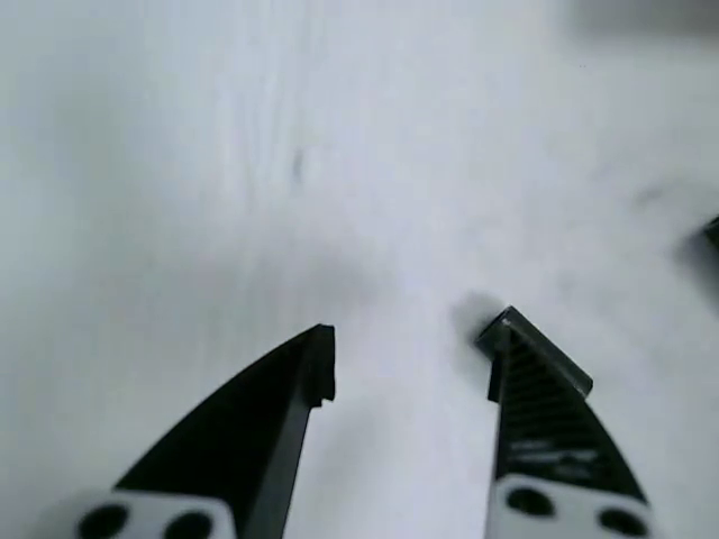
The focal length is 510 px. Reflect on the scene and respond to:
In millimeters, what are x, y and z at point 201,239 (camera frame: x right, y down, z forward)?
(-59, -11, 191)

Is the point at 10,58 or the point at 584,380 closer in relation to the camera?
the point at 584,380

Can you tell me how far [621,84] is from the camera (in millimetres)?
179

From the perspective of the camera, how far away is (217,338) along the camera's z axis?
186 millimetres

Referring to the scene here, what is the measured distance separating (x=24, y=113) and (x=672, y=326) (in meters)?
0.256

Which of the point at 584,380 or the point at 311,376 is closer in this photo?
the point at 311,376

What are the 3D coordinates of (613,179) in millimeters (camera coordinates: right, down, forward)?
(88, -31, 176)

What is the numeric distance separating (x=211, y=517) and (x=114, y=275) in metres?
0.145

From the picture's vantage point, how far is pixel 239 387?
10.6cm

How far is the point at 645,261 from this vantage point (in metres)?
0.172

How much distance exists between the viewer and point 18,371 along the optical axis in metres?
0.194

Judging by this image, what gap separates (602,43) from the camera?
182 millimetres

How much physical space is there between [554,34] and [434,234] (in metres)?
0.085

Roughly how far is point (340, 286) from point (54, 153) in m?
0.127

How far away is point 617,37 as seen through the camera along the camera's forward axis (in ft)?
0.595

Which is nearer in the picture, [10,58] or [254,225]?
[254,225]

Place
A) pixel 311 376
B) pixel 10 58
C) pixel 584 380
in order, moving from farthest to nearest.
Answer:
pixel 10 58 → pixel 584 380 → pixel 311 376

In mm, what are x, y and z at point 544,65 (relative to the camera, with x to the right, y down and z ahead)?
(66, -73, 183)

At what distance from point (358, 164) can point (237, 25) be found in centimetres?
7.5

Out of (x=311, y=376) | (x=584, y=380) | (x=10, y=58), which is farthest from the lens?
(x=10, y=58)

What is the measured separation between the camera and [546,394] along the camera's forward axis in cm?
10.3

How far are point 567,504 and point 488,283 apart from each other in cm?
10.9

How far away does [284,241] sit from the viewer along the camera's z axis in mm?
187
